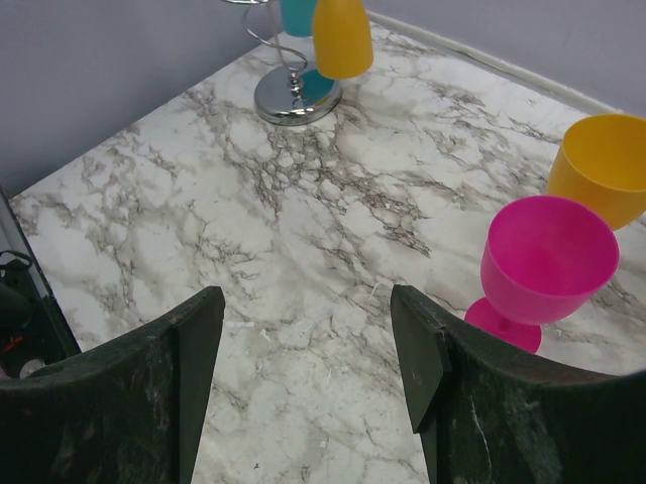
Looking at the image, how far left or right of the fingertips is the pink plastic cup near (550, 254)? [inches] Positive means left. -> -7.6
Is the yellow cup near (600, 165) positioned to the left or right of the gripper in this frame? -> right
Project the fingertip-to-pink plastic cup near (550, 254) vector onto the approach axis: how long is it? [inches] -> 4.5
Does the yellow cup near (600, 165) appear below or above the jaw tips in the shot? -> above
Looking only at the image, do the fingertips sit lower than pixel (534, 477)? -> no
